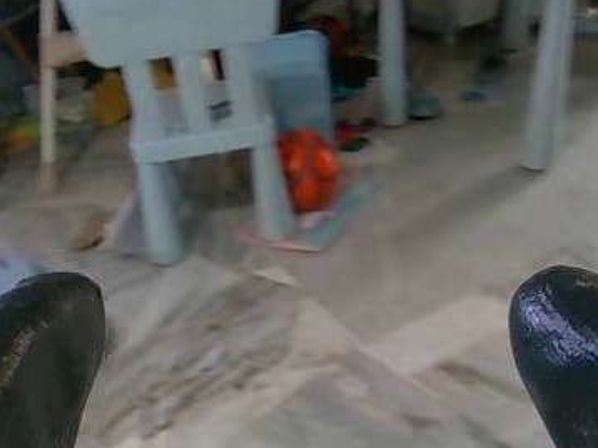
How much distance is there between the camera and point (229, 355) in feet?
4.022

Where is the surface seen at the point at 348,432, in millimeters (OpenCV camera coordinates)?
(77, 330, 1060)

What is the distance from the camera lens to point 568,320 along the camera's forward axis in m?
0.081

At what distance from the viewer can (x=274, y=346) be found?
123.5cm

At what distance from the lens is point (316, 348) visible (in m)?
1.222

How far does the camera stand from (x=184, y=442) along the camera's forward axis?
42.00 inches

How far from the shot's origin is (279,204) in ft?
4.825

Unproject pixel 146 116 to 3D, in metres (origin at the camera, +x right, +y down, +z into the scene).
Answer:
(-0.296, -0.205, 1.320)

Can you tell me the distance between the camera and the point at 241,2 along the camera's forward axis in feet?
3.982

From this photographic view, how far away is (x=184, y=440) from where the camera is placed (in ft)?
3.510

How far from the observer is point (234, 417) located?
1103 millimetres

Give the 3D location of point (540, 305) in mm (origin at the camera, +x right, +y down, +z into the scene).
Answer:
(31, 11, 89)
